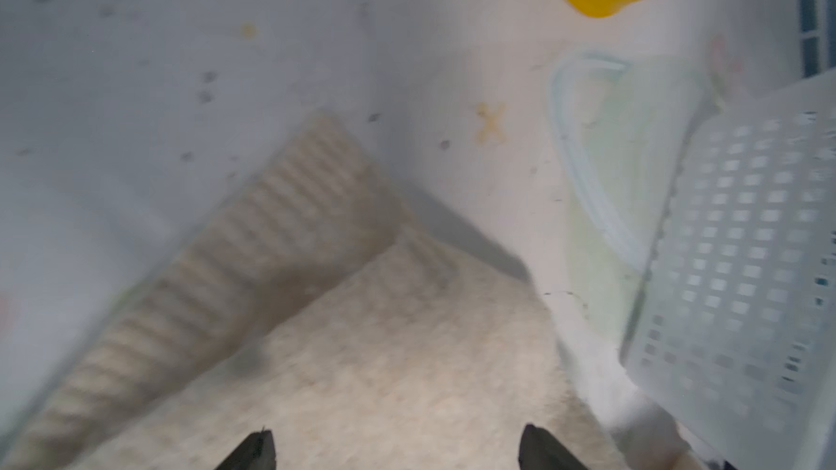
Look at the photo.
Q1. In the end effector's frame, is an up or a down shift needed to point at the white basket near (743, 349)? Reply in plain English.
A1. You'd move down.

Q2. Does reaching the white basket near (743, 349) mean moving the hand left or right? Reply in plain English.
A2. Looks like right.

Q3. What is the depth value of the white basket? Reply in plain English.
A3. About 175 mm.

